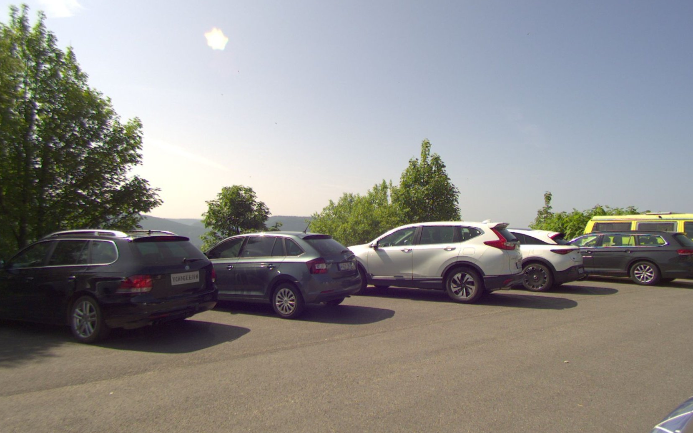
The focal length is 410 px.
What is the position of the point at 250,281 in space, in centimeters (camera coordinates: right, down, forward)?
(-171, 111, 731)

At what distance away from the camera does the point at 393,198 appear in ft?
56.4

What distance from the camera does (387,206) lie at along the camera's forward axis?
16.1m

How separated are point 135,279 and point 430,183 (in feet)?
41.6

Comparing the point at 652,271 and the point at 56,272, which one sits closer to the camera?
the point at 56,272

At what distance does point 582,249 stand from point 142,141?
15.5 m

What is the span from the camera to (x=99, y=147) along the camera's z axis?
14.0m

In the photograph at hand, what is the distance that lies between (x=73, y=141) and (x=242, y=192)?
8625 millimetres

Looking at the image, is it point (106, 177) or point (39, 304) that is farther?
point (106, 177)

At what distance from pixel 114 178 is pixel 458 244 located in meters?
11.3

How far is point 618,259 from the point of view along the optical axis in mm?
11778

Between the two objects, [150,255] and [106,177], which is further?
[106,177]

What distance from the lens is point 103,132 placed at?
1440 cm

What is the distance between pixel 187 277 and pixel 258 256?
1625 mm

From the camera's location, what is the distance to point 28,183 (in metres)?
12.5

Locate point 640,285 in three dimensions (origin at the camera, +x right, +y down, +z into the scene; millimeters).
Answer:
(7551, 1715, 10806)

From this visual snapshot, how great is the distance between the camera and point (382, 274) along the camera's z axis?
942 cm

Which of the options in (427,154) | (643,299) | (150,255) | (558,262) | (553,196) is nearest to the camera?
(150,255)

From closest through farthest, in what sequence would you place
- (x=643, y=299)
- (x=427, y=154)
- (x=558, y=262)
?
(x=643, y=299) → (x=558, y=262) → (x=427, y=154)

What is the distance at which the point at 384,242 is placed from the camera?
9.49 meters

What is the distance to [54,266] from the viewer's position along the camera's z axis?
19.2 ft

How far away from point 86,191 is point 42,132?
305 centimetres

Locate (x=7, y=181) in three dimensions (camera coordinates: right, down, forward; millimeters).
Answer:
(-10327, -1028, 12362)
